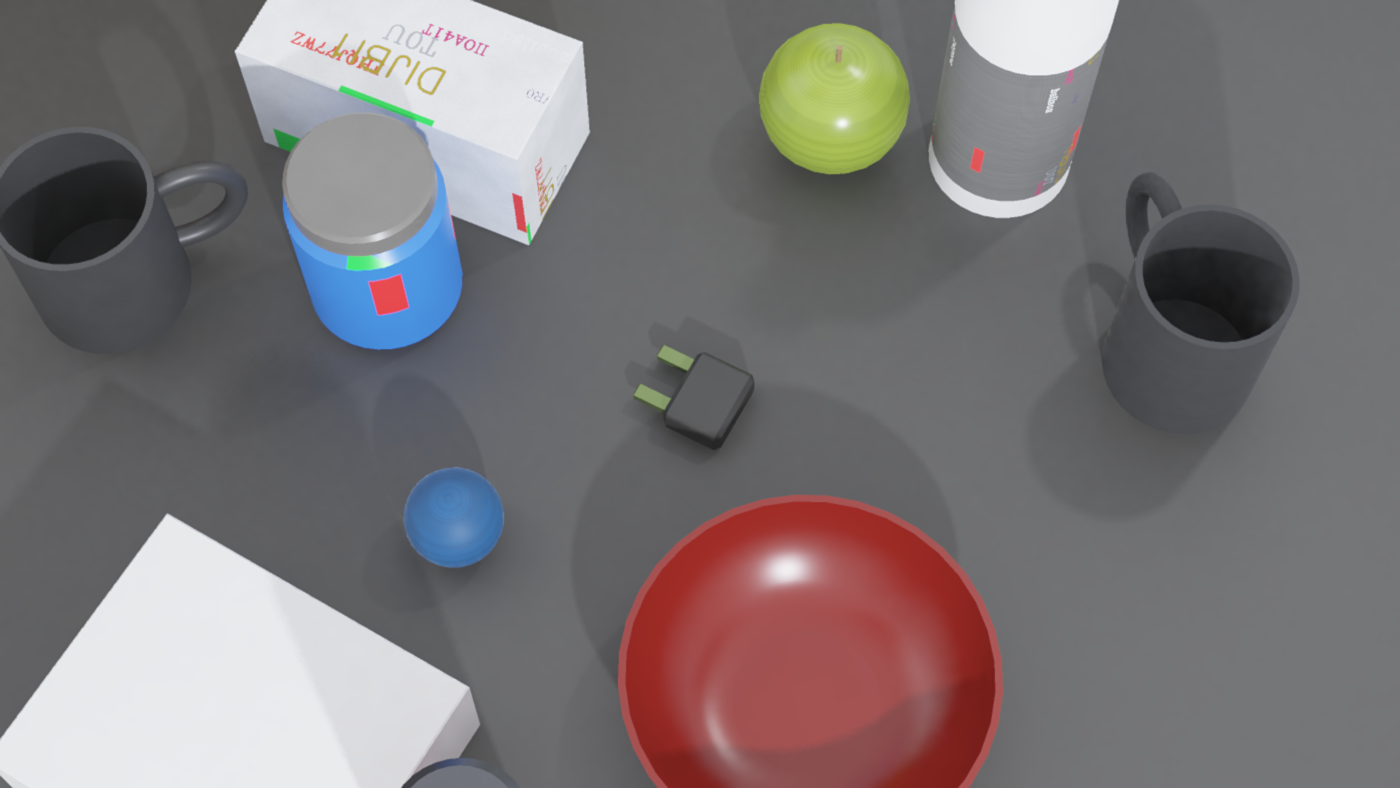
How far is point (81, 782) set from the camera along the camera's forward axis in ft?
2.904

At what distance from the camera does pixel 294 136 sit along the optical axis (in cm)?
105.2

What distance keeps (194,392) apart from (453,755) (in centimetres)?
21.3

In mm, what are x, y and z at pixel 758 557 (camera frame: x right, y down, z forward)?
(25, 70, 961)

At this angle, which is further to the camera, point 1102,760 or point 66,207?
point 66,207

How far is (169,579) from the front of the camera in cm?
92.2

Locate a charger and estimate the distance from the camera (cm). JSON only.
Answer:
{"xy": [701, 397], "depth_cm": 99.8}

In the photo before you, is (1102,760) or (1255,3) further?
(1255,3)

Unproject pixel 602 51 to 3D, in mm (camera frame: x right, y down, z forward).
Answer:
(-47, -166, 1094)

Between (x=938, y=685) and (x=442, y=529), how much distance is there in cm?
21.8

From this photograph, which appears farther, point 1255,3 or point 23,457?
point 1255,3

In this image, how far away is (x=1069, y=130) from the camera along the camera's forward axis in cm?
100.1

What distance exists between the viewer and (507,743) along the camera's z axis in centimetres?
94.6

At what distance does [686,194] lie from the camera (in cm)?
106.0

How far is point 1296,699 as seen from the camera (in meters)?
0.955

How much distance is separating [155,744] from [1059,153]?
0.468 metres

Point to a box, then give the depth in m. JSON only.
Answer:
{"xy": [435, 82], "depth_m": 0.994}

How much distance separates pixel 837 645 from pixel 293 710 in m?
0.230

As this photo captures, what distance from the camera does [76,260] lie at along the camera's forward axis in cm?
103.9
